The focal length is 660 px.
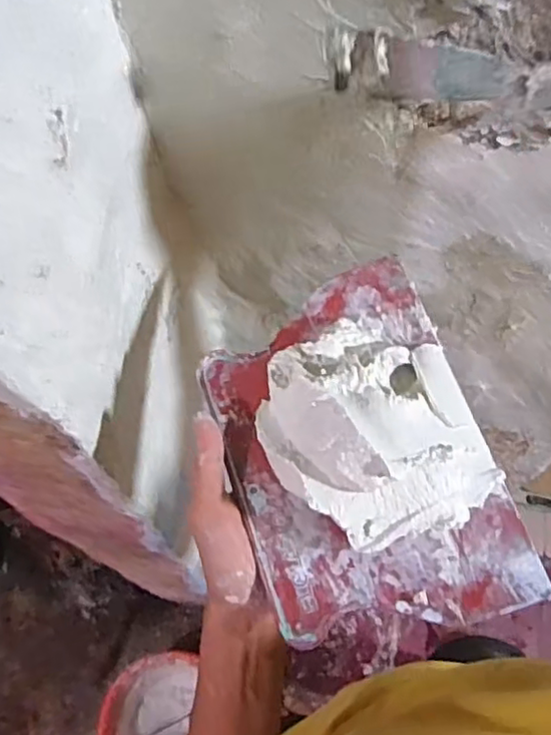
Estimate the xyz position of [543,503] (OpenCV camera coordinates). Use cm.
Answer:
(65.8, 33.7, 159.9)

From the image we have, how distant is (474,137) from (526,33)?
0.239 ft

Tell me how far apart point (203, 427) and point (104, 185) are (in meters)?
0.15

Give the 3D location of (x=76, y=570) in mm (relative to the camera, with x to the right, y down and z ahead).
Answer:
(-440, 450, 1448)

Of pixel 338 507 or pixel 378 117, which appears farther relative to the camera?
pixel 378 117

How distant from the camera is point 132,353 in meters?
0.48

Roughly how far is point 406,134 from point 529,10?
0.10m

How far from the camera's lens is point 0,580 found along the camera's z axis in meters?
1.44

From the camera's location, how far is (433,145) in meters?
0.43

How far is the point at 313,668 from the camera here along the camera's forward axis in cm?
131.7

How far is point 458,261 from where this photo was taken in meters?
0.54

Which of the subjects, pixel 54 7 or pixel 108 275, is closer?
pixel 54 7

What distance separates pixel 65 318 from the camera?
13.77 inches

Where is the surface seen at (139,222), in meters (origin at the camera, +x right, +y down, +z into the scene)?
(-0.096, -0.102, 0.469)

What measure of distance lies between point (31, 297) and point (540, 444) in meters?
0.73

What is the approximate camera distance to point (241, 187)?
511 millimetres

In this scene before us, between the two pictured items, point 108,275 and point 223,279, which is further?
point 223,279

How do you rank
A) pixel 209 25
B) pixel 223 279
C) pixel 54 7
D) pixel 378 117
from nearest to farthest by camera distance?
pixel 54 7
pixel 209 25
pixel 378 117
pixel 223 279

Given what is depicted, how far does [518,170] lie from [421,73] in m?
0.13

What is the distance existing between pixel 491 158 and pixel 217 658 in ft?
1.17

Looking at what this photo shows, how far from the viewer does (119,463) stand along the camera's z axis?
47.7cm

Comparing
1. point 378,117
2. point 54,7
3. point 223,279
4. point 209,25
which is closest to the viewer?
point 54,7

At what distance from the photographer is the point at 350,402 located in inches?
13.78
